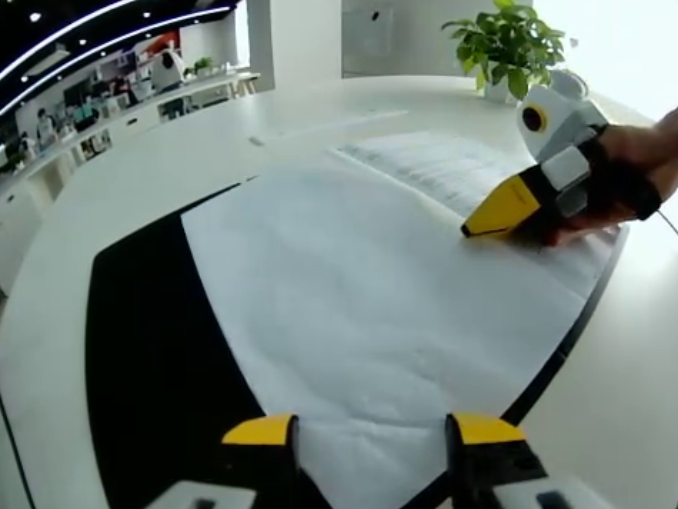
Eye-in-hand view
How far away does the potted plant @ (506, 37) sit from the point where this was shot?
561 mm.
What is the distance between the spot at pixel (214, 495) and the potted plant @ (506, 37), measured point to point?
947 mm.
I want to know how far the spot at pixel (514, 93) is from the camera.
611 mm.
For the log: distance between the spot at pixel (371, 242) and the spot at pixel (394, 33)?
3328 mm.
Estimate how far from the lens the spot at pixel (394, 33) is.
2522 mm.
